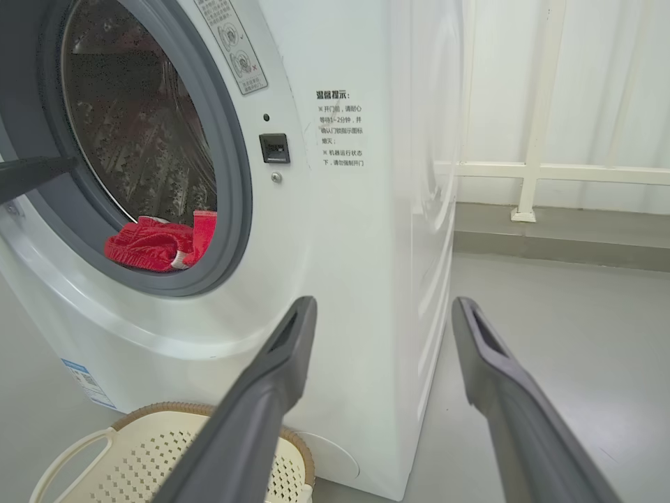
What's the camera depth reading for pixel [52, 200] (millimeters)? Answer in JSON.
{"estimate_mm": 424}
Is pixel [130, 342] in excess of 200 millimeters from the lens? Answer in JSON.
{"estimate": true}
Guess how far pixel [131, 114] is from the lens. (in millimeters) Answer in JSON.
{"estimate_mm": 579}
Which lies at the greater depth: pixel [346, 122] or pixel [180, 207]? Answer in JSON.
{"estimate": "pixel [180, 207]"}
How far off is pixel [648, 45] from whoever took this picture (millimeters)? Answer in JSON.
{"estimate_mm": 720}
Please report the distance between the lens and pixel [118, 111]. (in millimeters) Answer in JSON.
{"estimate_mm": 543}
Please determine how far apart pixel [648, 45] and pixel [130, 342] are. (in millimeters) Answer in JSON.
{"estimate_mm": 1218}
